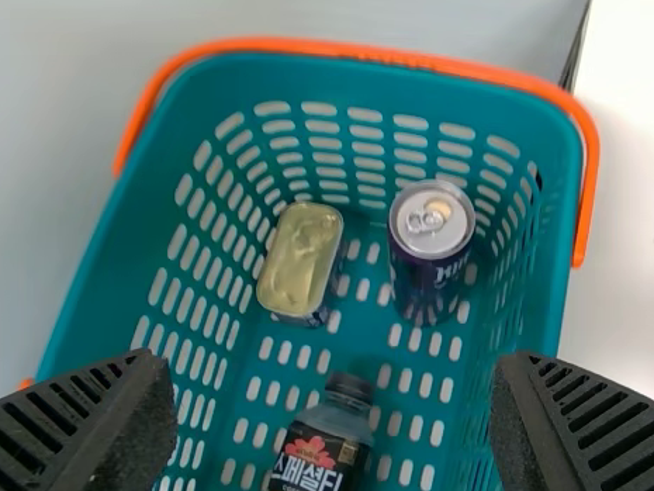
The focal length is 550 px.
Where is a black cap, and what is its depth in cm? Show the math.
Pixel: (356, 387)
Edges: (328, 379), (373, 392)
Size in pixels = sqrt((373 - 328)**2 + (392 - 379)**2) = 47 px
Real size ~ 3.6 cm
Distance = focal length * real size / size in pixels = 550 * 3.6 / 47 = 42.1 cm
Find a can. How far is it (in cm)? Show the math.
Pixel: (431, 214)
Edges: (390, 253), (469, 253)
Size in pixels = 469 - 390 = 79 px
Real size ~ 5.0 cm
Distance = focal length * real size / size in pixels = 550 * 5.0 / 79 = 34.8 cm
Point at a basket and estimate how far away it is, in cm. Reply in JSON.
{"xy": [262, 125], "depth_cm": 41.3}
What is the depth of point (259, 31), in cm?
56.9
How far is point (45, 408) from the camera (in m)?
0.10
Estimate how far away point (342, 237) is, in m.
0.47
